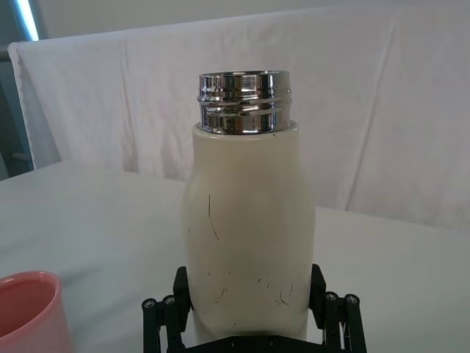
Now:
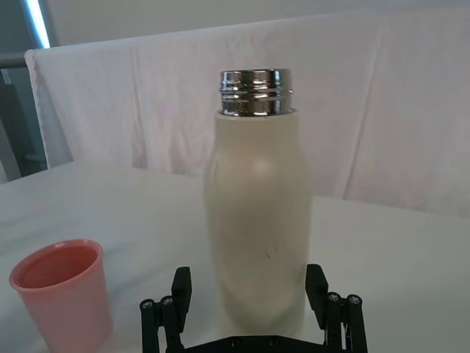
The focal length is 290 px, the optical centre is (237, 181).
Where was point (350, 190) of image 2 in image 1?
[354, 199]
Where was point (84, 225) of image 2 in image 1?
[61, 238]
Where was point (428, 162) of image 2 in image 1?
[441, 171]
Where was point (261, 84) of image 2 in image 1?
[251, 93]
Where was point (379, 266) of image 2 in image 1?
[390, 295]
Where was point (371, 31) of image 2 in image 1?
[381, 26]
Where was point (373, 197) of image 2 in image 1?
[379, 208]
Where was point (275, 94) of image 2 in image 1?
[269, 106]
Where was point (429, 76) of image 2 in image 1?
[445, 77]
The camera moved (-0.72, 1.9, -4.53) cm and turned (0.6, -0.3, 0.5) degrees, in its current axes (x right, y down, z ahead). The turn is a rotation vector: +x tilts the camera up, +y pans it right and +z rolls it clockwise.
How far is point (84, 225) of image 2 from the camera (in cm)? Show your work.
Match in image 1: (61, 238)
Lens distortion: small
Without the rotation = (61, 238) rotated by (-0.6, 0.3, -0.5) degrees = (63, 243)
Disparity in x = 63 − 84 = -21 px
Pixels from centre = 63 − 237 = -174 px
Depth = (focal length × move right − pixels from centre × move ahead) / disparity = (290 × (-0.72) − (-174) × (-4.53)) / (-21) = (-208.8 − 788.22) / (-21) = -997.02 / (-21) = 47.5 cm
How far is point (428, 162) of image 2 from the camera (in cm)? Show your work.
Match in image 1: (441, 171)
Lens distortion: small
Without the rotation = (441, 171) rotated by (-0.6, 0.3, -0.5) degrees = (443, 172)
Disparity in x = 443 − 428 = 15 px
Pixels from centre = 443 − 237 = 206 px
Depth = (focal length × move right − pixels from centre × move ahead) / disparity = (290 × (-0.72) − 206 × (-4.53)) / 15 = (-208.8 − (-933.18)) / 15 = 724.38 / 15 = 48.3 cm
